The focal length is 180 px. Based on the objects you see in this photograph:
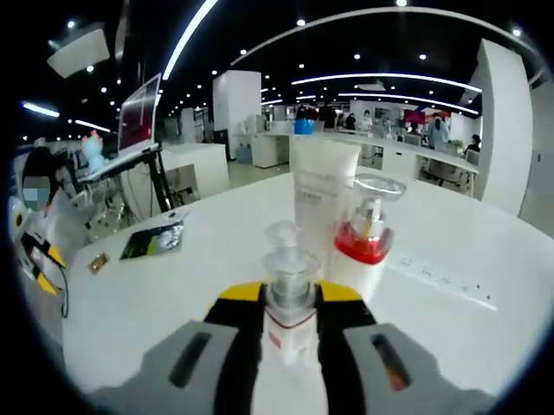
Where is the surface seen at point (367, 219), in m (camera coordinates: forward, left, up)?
(0.106, -0.049, -0.010)

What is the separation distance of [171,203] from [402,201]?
166.8 cm

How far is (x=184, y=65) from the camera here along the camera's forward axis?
9.227 ft

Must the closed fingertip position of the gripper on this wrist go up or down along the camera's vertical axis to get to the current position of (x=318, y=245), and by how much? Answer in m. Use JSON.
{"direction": "up", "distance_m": 0.020}

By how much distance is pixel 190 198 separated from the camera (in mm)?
1956

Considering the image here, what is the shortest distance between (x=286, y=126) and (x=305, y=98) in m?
2.97

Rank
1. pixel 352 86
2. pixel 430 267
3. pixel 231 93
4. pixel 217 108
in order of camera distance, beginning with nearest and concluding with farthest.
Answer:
pixel 430 267
pixel 231 93
pixel 217 108
pixel 352 86

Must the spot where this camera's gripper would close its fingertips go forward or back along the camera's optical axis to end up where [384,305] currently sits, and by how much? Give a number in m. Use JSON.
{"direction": "forward", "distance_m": 0.053}

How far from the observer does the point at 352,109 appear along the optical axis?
5.02 metres

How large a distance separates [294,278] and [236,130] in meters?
4.78

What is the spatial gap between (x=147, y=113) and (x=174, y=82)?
519.7 cm

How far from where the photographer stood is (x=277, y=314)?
0.09 m

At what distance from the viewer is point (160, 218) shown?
396mm

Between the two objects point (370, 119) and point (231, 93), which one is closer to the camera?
point (231, 93)

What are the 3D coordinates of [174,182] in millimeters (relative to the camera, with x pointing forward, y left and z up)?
(2277, 1692, 289)

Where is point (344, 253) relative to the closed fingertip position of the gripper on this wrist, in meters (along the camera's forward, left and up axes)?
(-0.011, -0.026, 0.020)

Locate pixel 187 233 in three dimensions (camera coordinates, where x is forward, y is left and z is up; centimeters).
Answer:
(33.9, 21.7, -6.5)

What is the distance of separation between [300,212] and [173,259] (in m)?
0.26

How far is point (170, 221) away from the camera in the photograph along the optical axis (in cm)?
38.1

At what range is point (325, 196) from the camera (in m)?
0.13

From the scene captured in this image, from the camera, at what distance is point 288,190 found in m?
0.55

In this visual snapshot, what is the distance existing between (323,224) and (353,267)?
1.64 inches

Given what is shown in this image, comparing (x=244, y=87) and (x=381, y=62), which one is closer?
(x=381, y=62)

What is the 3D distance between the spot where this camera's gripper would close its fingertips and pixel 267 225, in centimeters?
25.1

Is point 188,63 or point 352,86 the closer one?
point 188,63

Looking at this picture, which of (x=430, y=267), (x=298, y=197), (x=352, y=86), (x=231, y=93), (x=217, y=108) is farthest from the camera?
(x=352, y=86)

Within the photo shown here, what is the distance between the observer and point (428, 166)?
2024 mm
